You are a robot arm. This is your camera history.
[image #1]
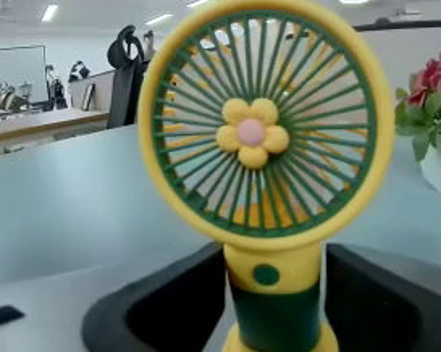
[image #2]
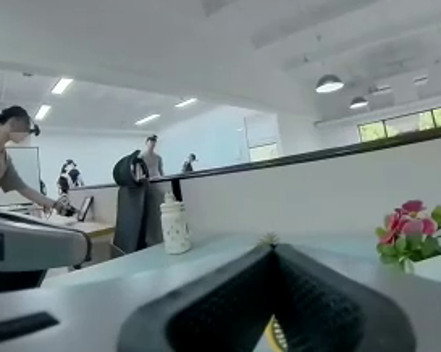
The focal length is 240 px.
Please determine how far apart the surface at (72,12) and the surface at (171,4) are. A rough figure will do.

approximately 1.55 m

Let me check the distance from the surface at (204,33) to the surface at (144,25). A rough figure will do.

approximately 1.10 m

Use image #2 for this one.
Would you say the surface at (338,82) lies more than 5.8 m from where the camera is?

no

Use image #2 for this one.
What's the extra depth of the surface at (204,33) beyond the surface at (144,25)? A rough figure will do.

approximately 0.73 m

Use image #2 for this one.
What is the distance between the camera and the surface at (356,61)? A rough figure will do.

approximately 4.76 m

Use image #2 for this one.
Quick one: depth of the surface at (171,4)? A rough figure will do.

approximately 3.08 m

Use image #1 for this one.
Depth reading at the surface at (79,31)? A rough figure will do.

approximately 4.36 m

